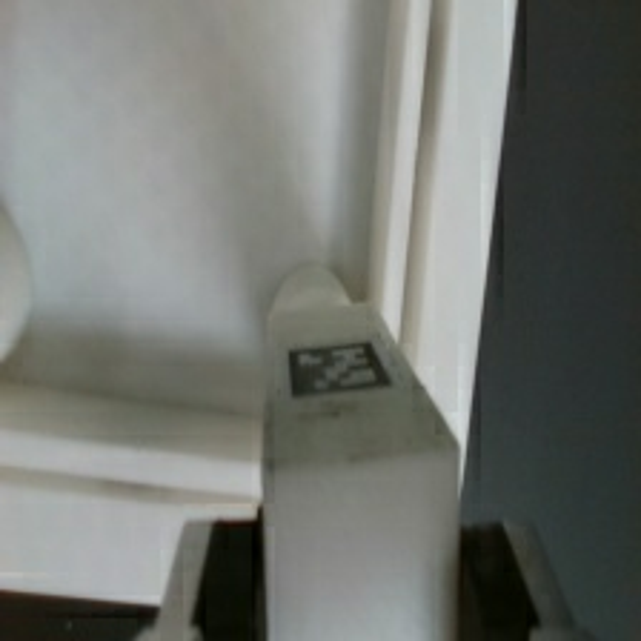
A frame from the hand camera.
Distance of the point at (x=178, y=307) from the lens (millimetres)? Answer in JSON.
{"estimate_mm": 164}
Is the point at (x=605, y=356) more remote from the camera than the point at (x=187, y=250)? Answer in JSON.
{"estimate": true}
Say which is more distant from the camera: the point at (x=545, y=479) or the point at (x=256, y=244). Answer in JSON.
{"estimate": "point at (x=545, y=479)"}
In this image, which is closer: the point at (x=562, y=304) or the point at (x=316, y=47)? Answer in JSON.
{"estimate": "point at (x=316, y=47)"}
What's the 3D distance the point at (x=187, y=250) to the point at (x=256, y=244) (millimetres)? Answer in JSON.
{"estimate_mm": 24}
